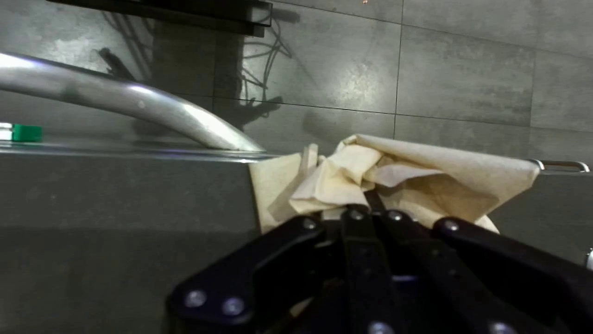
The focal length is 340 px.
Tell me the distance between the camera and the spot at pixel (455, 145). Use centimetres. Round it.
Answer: 119
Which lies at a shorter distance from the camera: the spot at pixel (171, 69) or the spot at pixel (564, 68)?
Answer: spot at pixel (171, 69)
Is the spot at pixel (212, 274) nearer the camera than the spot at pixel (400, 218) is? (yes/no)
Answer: Yes
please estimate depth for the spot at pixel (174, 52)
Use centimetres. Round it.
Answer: 90
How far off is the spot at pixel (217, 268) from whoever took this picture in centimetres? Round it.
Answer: 10
